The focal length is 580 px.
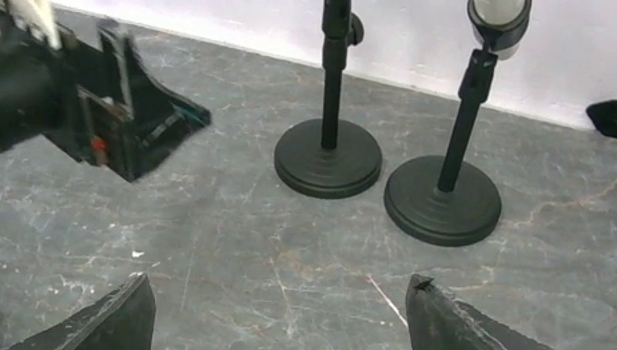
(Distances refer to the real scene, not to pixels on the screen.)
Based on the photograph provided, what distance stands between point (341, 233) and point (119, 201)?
220 mm

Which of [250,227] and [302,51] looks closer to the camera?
[250,227]

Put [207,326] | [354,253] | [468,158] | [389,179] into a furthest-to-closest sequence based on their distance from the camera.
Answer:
1. [468,158]
2. [389,179]
3. [354,253]
4. [207,326]

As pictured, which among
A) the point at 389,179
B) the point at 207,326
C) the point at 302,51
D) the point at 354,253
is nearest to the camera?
the point at 207,326

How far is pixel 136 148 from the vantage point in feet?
1.182

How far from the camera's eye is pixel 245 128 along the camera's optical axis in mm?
651

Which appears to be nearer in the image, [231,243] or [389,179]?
[231,243]

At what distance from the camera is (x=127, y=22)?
0.820 m

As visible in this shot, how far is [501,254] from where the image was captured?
527 millimetres

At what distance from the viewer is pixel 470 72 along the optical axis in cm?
46.6

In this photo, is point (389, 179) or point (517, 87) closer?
point (389, 179)

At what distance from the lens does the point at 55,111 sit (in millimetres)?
343

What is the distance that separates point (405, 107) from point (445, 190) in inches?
6.45

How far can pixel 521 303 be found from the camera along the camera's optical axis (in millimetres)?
488

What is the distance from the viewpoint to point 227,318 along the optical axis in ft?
1.534

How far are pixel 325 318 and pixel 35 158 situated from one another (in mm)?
361

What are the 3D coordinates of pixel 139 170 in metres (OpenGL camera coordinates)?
(-0.109, 0.003, -0.368)

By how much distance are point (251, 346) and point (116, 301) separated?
34.8cm

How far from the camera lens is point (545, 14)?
64.2cm

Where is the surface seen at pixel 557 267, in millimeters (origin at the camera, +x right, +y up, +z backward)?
(222, -84, -518)

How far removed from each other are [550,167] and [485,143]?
0.071 metres

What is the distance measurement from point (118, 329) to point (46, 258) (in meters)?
0.444

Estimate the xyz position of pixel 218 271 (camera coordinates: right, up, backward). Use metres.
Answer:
(-0.080, -0.086, -0.503)
